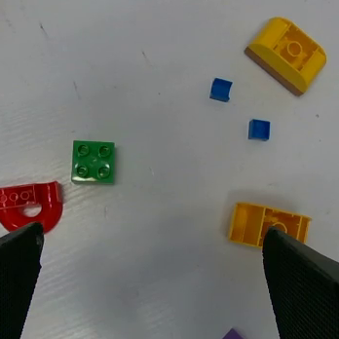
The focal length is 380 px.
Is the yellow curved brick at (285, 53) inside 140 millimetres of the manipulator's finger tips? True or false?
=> False.
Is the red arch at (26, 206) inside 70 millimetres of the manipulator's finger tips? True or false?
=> False.
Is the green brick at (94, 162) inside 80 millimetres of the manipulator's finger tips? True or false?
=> False.
